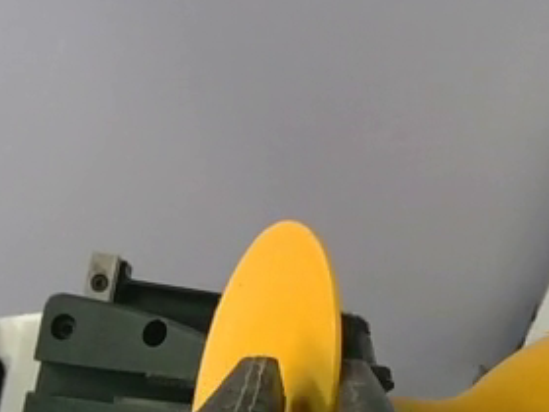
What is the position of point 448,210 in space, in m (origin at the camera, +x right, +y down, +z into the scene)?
(0.175, 0.005, 0.765)

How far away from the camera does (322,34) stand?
0.704m

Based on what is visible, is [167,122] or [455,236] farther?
[455,236]

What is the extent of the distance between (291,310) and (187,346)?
0.066 metres

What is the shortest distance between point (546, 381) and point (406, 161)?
22.79 inches

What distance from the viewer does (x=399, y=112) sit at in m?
0.733

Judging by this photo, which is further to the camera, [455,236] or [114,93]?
[455,236]

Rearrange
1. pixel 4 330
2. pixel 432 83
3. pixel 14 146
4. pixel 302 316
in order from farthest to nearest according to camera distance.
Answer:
pixel 432 83
pixel 14 146
pixel 4 330
pixel 302 316

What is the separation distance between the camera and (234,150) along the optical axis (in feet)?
2.339

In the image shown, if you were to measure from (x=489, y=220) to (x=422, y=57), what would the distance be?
7.09 inches

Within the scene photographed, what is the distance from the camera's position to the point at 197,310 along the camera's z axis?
0.256 meters

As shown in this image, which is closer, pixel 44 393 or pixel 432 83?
pixel 44 393

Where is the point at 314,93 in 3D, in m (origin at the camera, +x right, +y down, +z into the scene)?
(0.038, -0.102, 0.715)

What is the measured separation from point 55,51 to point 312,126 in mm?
230

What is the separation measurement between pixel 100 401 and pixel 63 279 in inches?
19.83

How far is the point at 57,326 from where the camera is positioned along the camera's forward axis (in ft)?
0.781

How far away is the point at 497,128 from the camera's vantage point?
75.4 cm

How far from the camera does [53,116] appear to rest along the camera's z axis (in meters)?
0.679

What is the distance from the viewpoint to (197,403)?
19.3cm

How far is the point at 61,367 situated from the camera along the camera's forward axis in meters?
0.235

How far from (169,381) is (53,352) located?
41mm

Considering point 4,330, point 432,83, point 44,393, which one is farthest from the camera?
point 432,83

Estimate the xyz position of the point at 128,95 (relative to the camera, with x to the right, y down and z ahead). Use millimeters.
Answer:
(-125, -94, 686)
